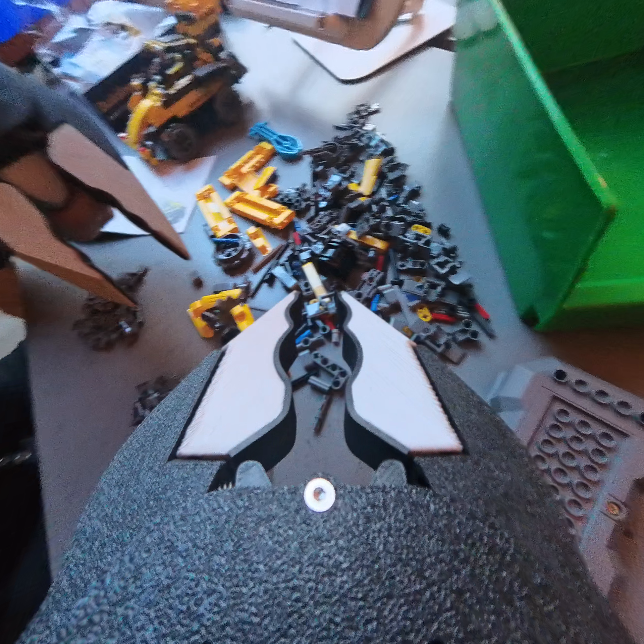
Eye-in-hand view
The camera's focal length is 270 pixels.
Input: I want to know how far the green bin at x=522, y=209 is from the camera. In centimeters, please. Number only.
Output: 15.6
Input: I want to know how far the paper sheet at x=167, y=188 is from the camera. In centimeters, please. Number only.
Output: 34.3
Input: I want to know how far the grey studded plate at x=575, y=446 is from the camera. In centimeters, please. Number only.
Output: 11.8
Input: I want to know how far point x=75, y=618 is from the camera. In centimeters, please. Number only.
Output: 3.8
